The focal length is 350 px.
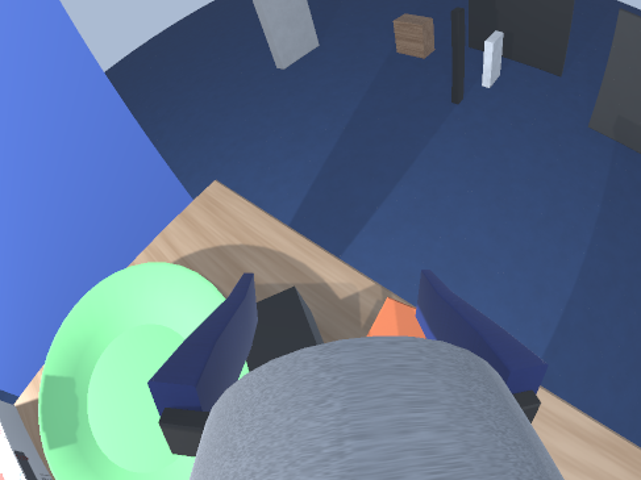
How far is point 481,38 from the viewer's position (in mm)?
1655

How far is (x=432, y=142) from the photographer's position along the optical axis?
4.497 feet

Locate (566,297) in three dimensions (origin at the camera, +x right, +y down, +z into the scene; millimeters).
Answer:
(770, 182, 892)

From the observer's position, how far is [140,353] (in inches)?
8.79

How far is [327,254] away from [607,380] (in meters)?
1.044

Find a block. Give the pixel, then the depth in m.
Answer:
[282, 328], 0.176 m

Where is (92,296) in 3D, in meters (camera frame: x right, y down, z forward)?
(-0.186, 0.047, 0.240)

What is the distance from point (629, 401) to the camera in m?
0.656

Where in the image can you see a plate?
(112, 376)

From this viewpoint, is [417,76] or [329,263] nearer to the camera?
[329,263]

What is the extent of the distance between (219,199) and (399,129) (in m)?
1.319

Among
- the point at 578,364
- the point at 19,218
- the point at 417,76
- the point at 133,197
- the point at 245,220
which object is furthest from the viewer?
the point at 417,76

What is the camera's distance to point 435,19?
6.786 ft

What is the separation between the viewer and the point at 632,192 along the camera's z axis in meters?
1.006

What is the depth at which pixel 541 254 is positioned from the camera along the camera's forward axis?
3.256ft

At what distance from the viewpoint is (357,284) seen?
0.223m

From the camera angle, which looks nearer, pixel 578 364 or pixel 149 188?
pixel 149 188

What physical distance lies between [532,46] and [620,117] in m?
0.675

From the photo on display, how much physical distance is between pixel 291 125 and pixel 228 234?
147.9 centimetres
